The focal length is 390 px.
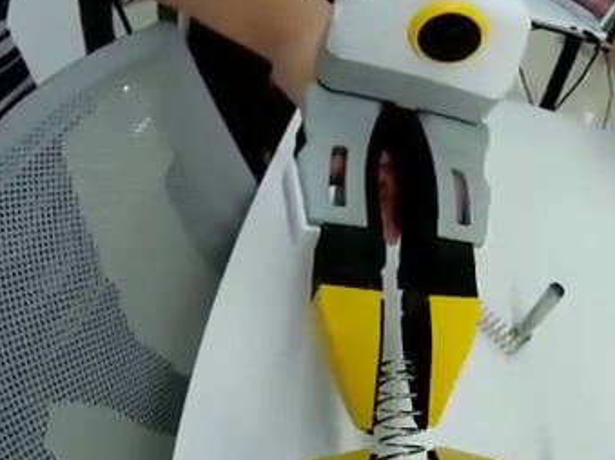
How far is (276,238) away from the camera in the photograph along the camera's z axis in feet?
1.011

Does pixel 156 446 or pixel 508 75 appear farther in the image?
pixel 156 446

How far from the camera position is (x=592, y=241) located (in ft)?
1.001

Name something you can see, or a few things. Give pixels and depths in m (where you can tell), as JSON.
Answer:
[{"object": "fitted spring", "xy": [505, 332], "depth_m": 0.238}, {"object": "grey mesh chair", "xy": [29, 328]}]

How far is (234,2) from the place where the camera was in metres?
0.203

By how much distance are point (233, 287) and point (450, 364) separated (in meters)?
0.189

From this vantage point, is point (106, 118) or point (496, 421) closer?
point (496, 421)

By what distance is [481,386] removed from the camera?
213mm

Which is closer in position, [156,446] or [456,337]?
[456,337]

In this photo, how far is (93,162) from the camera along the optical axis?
0.216 metres

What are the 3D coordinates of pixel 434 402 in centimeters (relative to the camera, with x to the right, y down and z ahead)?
(4.1, 5.7, 11.3)

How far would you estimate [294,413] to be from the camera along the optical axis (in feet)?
0.683

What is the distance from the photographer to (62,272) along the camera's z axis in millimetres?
192

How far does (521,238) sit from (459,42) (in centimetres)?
24.8

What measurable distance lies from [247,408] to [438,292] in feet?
0.477

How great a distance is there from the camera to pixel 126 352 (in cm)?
22.2

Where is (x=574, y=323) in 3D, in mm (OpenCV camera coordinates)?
(206, 69, 241)

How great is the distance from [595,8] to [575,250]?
443 mm
